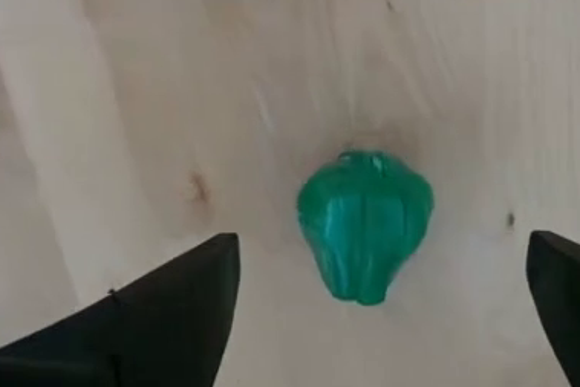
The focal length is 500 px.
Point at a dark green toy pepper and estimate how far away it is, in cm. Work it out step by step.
Location: (364, 198)
Endpoints: (321, 277), (396, 160)
Apparent size = sqrt((396 - 321)**2 + (277 - 160)**2) = 139 px
True size ~ 5.1 cm
Depth = focal length * true size / apparent size = 500 * 5.1 / 139 = 18.3 cm
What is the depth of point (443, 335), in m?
0.225
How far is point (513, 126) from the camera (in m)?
0.197
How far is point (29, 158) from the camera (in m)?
0.216
